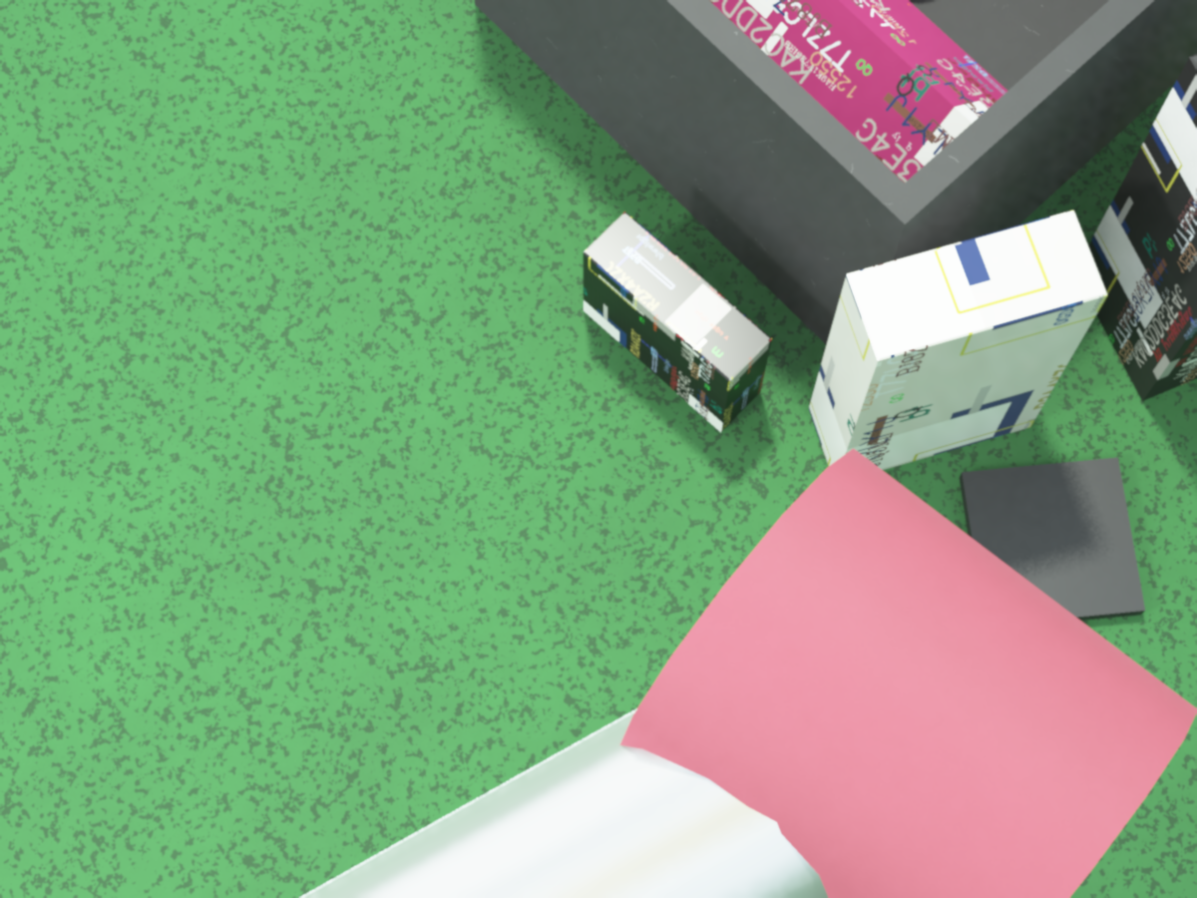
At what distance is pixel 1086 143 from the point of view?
102.2 centimetres

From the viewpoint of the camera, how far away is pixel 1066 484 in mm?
1004

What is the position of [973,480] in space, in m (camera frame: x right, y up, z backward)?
(0.168, -0.014, -1.004)

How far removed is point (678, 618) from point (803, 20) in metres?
0.27

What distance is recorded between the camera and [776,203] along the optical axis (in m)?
0.96

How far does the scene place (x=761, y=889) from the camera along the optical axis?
43.0 centimetres

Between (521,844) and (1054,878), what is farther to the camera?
(521,844)

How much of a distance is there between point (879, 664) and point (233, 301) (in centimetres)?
67.0

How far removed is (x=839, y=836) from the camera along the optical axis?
420 millimetres

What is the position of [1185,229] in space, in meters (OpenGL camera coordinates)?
(0.237, 0.088, -0.905)

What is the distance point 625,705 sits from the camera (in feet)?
3.22

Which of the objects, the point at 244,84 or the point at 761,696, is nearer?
the point at 761,696

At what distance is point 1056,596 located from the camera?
0.99m

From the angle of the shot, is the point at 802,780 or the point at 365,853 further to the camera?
the point at 365,853

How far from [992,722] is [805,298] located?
611mm

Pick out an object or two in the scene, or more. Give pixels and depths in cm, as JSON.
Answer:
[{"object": "tile", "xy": [1060, 532], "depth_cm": 99.7}]

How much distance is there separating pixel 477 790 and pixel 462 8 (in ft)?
1.24

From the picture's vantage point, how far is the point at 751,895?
430 millimetres
